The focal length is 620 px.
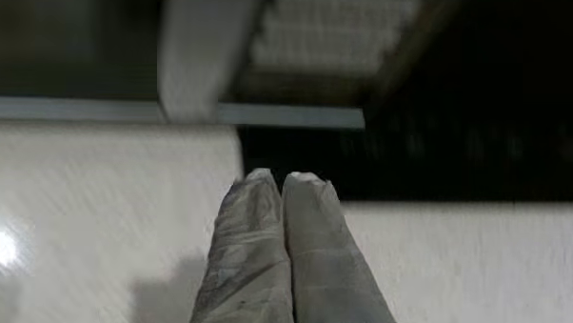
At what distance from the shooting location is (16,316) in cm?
32.6

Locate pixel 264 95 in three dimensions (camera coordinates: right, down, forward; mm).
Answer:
(-13, -35, 348)

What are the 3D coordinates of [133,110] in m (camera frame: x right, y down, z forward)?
(-0.094, -0.031, 0.377)

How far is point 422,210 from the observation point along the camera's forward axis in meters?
0.424

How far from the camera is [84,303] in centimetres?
34.0

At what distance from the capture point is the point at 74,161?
0.380 meters

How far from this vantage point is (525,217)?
0.445 metres

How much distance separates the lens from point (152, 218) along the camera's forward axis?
0.376 meters

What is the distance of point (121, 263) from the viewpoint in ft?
1.172

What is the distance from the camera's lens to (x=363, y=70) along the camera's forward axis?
34.5 cm

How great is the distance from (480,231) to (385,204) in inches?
2.66

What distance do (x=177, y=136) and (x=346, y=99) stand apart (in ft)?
0.373

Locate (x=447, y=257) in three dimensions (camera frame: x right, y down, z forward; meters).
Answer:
(0.104, 0.063, 0.412)

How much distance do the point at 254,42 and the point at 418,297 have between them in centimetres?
19.6

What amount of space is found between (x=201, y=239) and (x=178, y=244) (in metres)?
0.015

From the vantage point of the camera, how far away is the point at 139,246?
1.199 feet

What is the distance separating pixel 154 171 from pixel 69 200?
0.187 feet
